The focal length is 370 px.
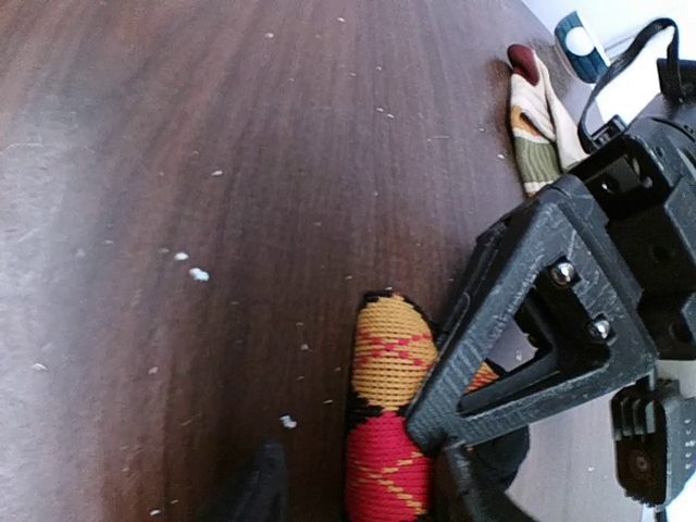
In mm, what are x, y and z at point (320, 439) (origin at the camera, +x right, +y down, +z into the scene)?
(-10, 56, 105)

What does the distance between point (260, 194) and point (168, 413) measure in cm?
7.1

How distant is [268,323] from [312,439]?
0.127 feet

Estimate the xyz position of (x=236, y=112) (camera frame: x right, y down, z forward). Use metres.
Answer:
(-0.040, -0.050, 0.115)

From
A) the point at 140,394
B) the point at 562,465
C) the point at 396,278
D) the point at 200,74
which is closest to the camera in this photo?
the point at 140,394

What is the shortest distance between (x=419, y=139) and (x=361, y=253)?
0.234 ft

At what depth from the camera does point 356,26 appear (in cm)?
16.4

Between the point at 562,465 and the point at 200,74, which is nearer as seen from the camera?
the point at 200,74

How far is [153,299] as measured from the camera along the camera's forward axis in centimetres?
8.8

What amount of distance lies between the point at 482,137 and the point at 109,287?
0.20 meters

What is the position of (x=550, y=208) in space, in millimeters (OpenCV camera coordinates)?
(53, -13, 88)

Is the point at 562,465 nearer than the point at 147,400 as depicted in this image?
No

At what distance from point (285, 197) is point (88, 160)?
0.06 m

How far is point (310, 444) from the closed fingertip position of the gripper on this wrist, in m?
0.02

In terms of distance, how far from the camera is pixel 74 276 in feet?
0.25

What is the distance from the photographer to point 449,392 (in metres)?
0.09

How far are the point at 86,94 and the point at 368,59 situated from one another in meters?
0.13

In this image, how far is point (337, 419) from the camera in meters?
0.11

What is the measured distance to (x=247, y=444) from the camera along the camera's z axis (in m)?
0.09

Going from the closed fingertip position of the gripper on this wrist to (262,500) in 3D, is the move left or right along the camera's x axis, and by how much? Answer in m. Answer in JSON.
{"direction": "left", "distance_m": 0.022}

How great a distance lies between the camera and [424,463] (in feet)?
0.29

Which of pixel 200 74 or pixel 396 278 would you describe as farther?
pixel 396 278

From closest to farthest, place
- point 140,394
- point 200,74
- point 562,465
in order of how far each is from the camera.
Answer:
point 140,394
point 200,74
point 562,465

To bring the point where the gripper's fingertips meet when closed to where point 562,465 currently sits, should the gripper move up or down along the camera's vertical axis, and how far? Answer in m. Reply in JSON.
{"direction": "down", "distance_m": 0.082}

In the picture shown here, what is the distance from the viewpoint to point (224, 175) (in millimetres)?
108

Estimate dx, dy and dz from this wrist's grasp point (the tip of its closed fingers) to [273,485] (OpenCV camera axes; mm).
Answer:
(-21, 1, -15)

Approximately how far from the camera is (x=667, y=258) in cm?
7.8
